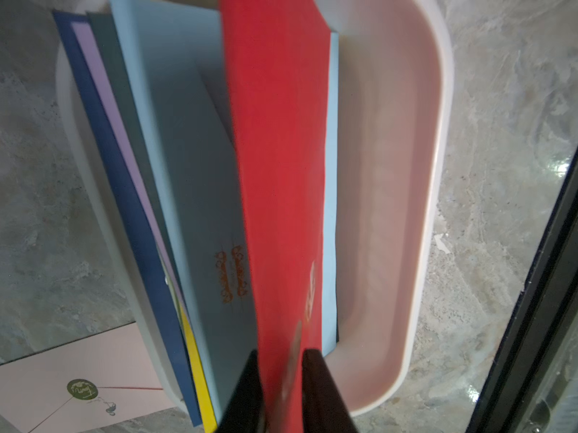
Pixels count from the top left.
Is the leaning envelopes at x=174, y=131 sitting left or right of the fingertips? -> left
The distance from the gripper fingertips to the white box at x=411, y=189 is what? No need to be exact. -> 10 cm
How far ahead of your fingertips is the leaning envelopes at x=174, y=131, counting only the way the gripper faces? No need to be exact. -> 4 cm
How much should the hand move up or down, in its own frame, to line up with the leaning envelopes at x=174, y=131? No need to be exact. -> up: 7 cm
